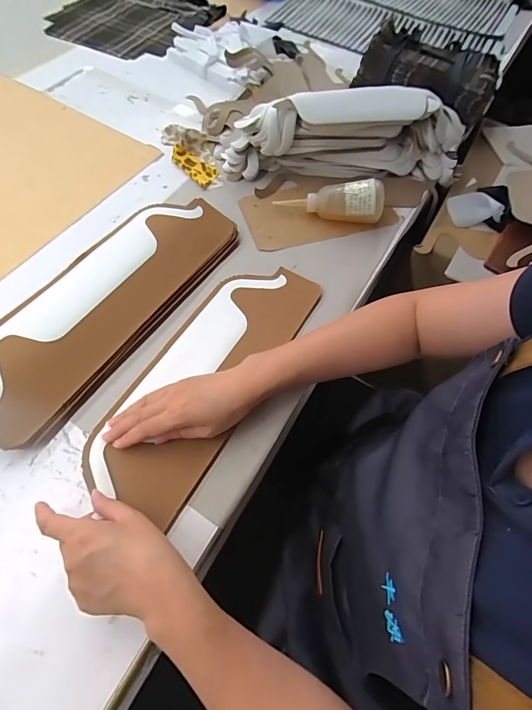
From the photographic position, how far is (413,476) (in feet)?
0.99

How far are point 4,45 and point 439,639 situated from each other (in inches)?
49.07

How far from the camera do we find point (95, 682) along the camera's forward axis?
34.0 centimetres

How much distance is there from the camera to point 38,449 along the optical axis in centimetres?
42.6

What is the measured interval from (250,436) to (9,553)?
270 millimetres

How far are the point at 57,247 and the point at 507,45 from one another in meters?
1.26

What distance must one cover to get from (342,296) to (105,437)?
366 millimetres

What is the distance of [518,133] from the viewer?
80.0 centimetres

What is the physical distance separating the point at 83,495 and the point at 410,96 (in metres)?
0.77

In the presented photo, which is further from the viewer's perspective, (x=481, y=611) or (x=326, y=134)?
(x=326, y=134)

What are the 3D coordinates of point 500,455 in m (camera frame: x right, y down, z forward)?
(0.149, 0.062, 0.250)

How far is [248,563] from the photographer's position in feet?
1.71

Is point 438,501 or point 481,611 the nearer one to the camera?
point 481,611

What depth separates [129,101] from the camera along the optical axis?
0.71 metres

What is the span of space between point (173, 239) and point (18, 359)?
25.8 centimetres

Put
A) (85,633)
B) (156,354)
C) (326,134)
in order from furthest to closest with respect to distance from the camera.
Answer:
(326,134), (156,354), (85,633)

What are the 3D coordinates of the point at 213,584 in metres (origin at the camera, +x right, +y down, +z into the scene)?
(-0.070, 0.293, 0.507)

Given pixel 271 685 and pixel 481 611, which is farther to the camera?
pixel 271 685

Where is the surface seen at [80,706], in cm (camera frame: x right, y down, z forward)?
(-15.9, 29.4, 33.5)

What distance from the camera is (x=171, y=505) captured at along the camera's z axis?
1.329 ft

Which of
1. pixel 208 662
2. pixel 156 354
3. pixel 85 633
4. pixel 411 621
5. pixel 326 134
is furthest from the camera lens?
pixel 326 134

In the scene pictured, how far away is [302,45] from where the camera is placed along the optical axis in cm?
87.4

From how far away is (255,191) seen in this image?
2.000 feet
